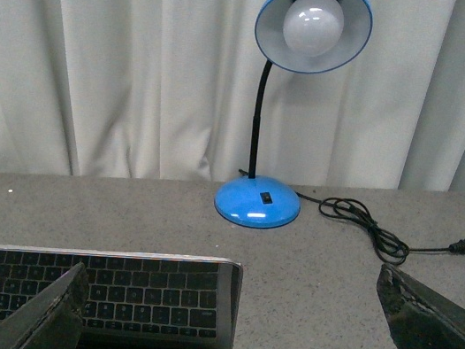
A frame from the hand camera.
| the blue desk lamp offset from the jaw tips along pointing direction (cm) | 30.5 |
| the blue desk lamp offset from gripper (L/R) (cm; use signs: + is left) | -10.7 |
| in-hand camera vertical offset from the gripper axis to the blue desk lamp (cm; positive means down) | -4.3 |
